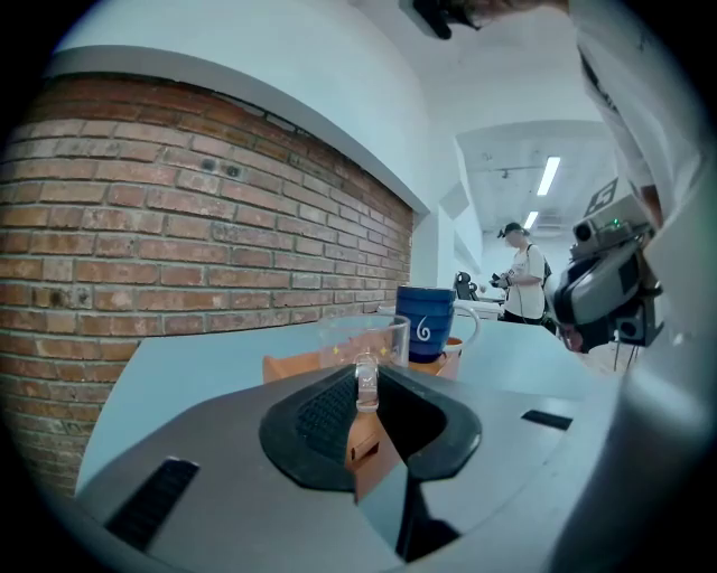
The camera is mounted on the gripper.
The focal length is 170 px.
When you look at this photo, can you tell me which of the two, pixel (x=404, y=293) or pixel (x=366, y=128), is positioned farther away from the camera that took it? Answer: pixel (x=366, y=128)
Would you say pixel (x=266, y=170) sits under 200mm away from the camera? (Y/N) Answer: N
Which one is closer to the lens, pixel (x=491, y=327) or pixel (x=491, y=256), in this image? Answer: pixel (x=491, y=327)
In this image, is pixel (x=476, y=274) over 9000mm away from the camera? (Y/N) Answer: N
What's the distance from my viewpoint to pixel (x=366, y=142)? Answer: 534mm
